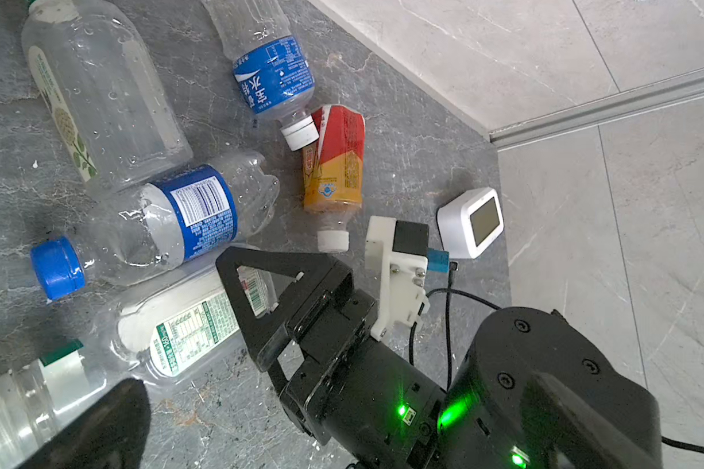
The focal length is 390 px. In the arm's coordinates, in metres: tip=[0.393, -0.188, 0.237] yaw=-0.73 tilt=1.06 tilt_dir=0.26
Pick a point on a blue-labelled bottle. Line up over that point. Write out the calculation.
Blue-labelled bottle: pixel (171, 219)
Spot straight below the gripper: (81, 363)
Error right in the image: about 0.019 m
Error up in the image: about 0.080 m
Image right, in the arm's axes = (cos(yaw), sin(yaw)) = (cos(-0.73), sin(-0.73)) = (0.745, -0.667)
Image up, in the arm's axes = (-sin(yaw), cos(yaw)) = (0.667, 0.745)
Move = error right * image right + error up * image up = 0.019 * (0.745, -0.667) + 0.080 * (0.667, 0.745) = (0.068, 0.047) m
New position = tip + move = (0.393, -0.188) + (0.068, 0.047) = (0.461, -0.141) m
Length of the move = sqrt(0.068^2 + 0.047^2) = 0.083 m
Lined up before the move (within 0.02 m)? 0.083 >= 0.02, so no
